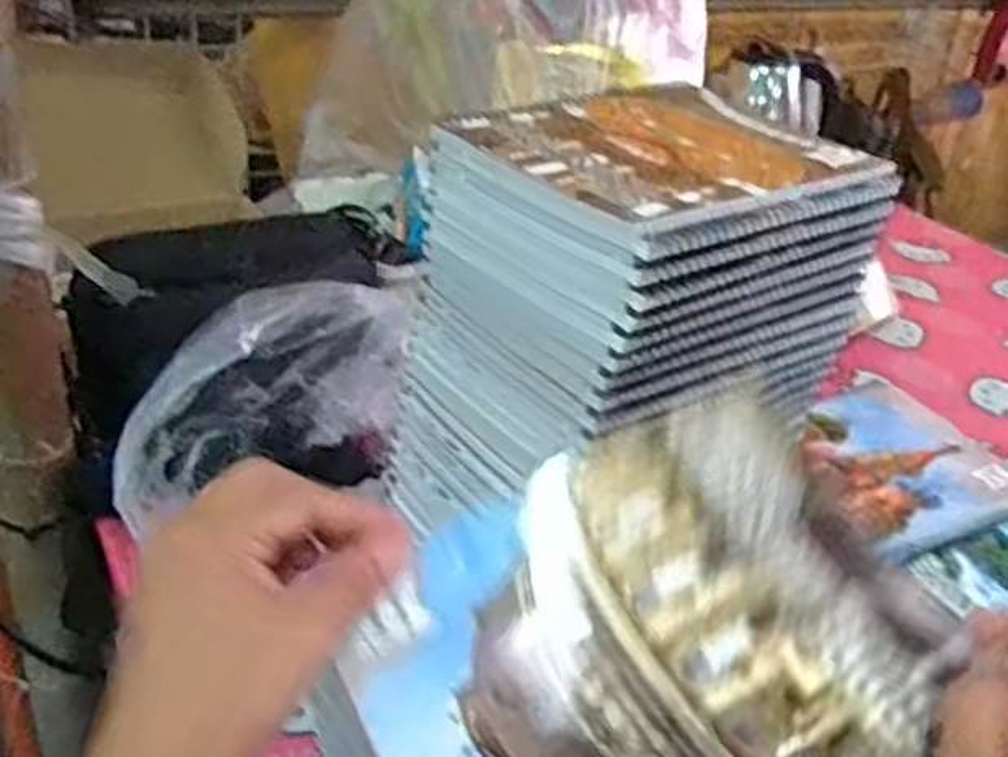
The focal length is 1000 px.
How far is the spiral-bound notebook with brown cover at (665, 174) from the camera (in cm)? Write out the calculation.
Opposite edges: (434, 133), (897, 192)
True span ≈ 24.3 cm
Apparent span = √((897 - 434)² + (192 - 133)²) = 467 px
Distance = focal length · true span / apparent span = 1000 · 24.3 / 467 = 52.0 cm
